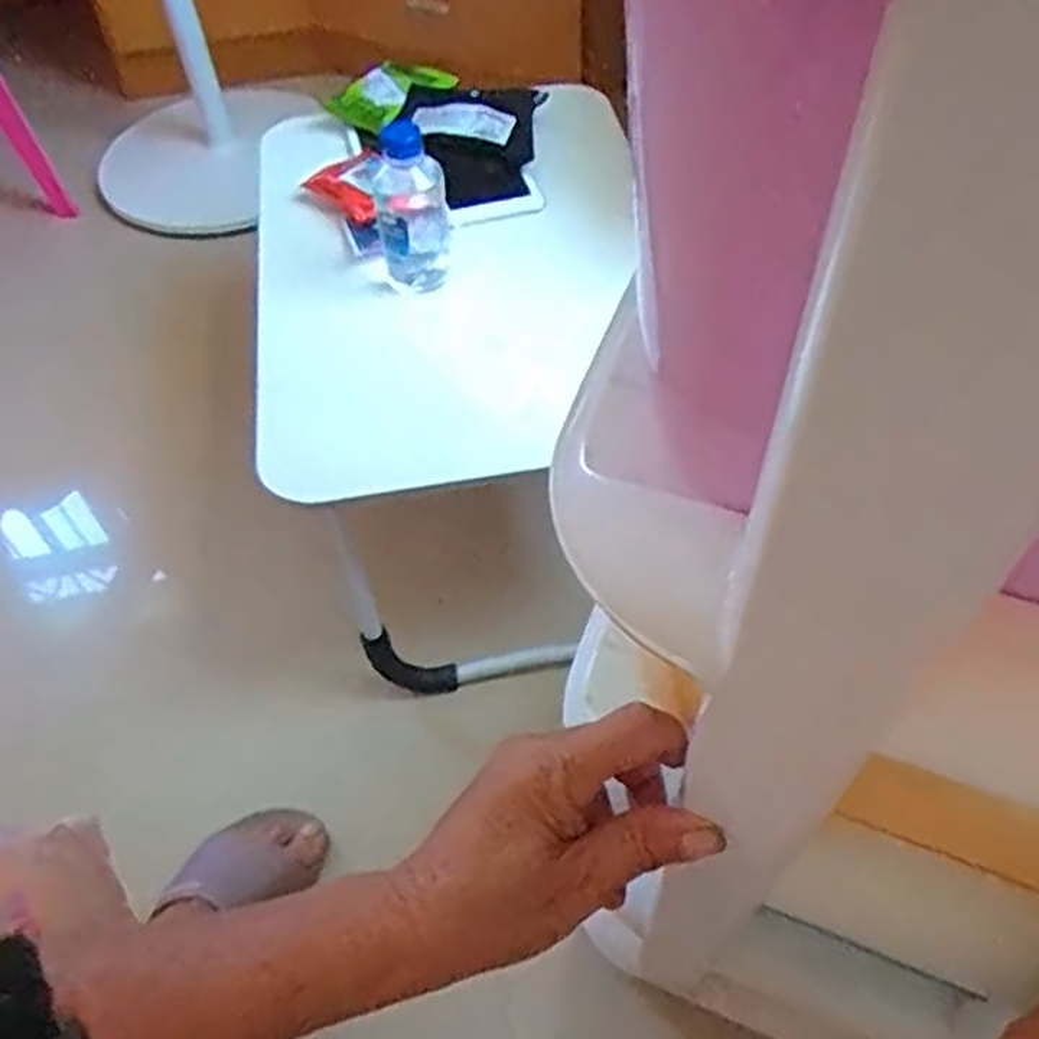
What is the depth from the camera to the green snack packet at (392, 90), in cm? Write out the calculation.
Edge pixels: (325, 107), (458, 79)
Physical span across the view ≈ 13.7 cm
Span in the image = √((458 - 325)² + (107 - 79)²) = 136 px
Focal length ≈ 910 px
Depth = focal length × physical span / span in the image = 910 × 13.7 / 136 = 91.7 cm
